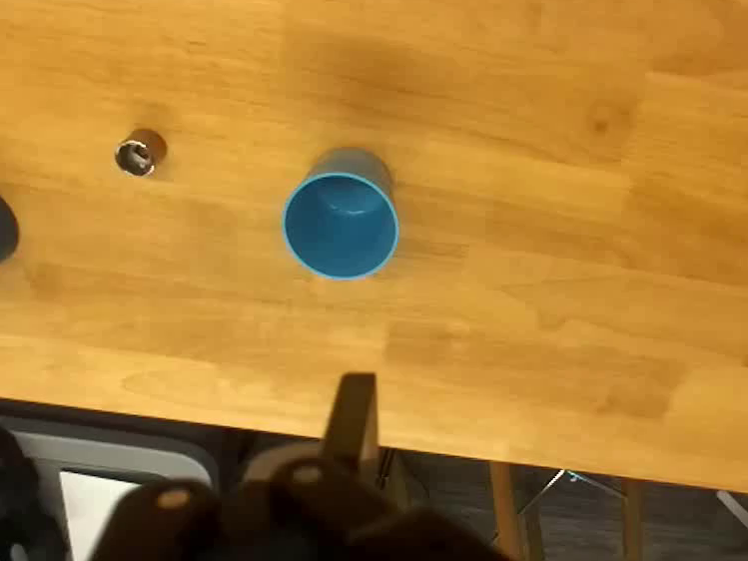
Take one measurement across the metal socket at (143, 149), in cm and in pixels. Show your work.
Physical span ≈ 3.5 cm
Opposite edges: (123, 170), (158, 135)
Apparent span = sqrt((158 - 123)^2 + (170 - 135)^2) = 49 px
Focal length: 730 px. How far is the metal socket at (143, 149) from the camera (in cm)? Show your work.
Depth = focal length * physical span / apparent span = 730 * 3.5 / 49 = 52.1 cm
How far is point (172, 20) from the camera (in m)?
0.50
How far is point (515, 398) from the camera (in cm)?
66.4
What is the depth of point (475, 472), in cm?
161.2
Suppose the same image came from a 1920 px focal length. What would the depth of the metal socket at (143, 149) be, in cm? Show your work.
Depth = focal length * physical span / apparent span = 1920 * 3.5 / 49 = 137.1 cm
